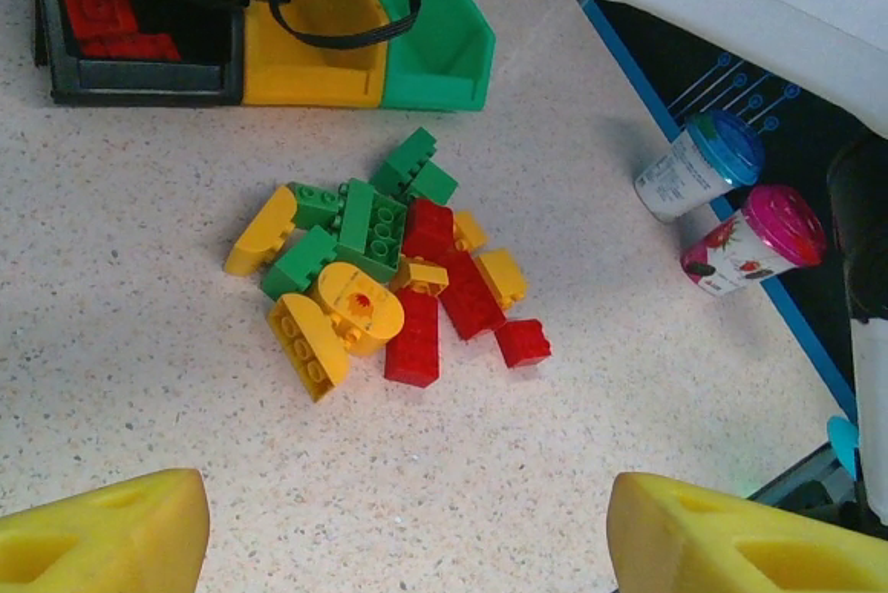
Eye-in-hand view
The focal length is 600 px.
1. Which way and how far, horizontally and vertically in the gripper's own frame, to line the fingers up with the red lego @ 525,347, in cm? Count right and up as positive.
(8.9, -17.4)
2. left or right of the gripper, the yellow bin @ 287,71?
left
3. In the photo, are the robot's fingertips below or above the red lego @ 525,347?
Below.
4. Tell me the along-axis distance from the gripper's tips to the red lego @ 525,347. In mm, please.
314
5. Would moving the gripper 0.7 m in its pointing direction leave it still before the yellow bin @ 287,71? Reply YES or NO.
NO.
